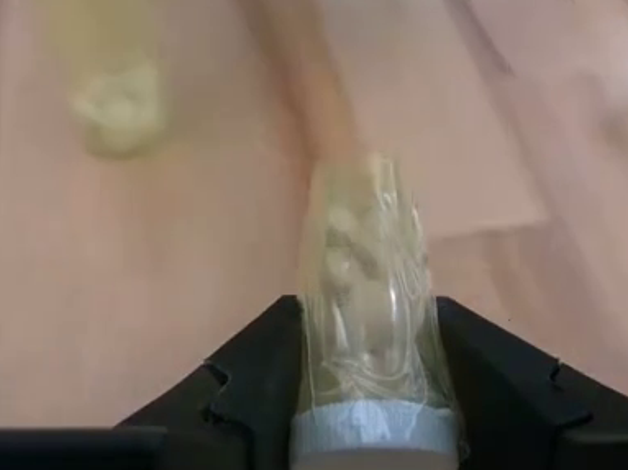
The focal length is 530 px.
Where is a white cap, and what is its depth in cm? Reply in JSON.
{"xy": [377, 446], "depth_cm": 7.1}
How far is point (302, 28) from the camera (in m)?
0.162
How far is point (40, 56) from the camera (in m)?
0.144
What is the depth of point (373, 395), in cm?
7.6
